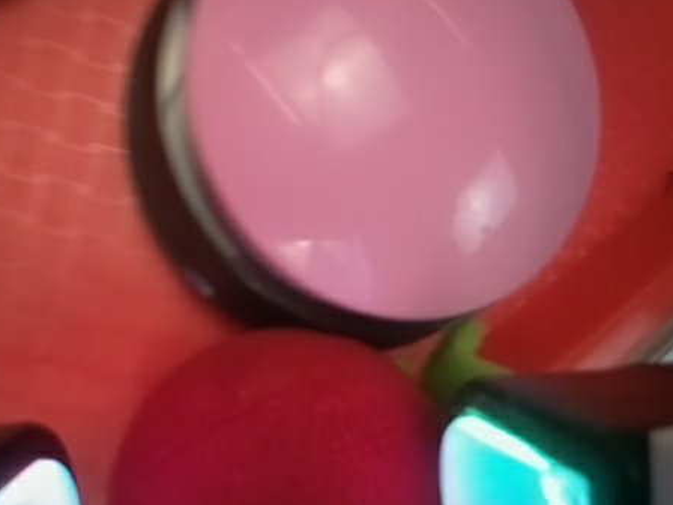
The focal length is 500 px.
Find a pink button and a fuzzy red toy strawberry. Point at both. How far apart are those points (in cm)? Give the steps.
Pink button: pixel (391, 107), depth ≈ 7.3 cm
Fuzzy red toy strawberry: pixel (271, 474), depth ≈ 6.3 cm
Difference across the image ≈ 5.3 cm
Depth difference = 7.3 - 6.3 = 1.0 cm
Distance = sqrt(difference across the image^2 + depth difference^2) = sqrt(5.3^2 + 1.0^2) = 5.4 cm
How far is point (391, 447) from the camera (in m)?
0.067
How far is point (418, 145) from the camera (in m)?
0.074
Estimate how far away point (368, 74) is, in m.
0.072
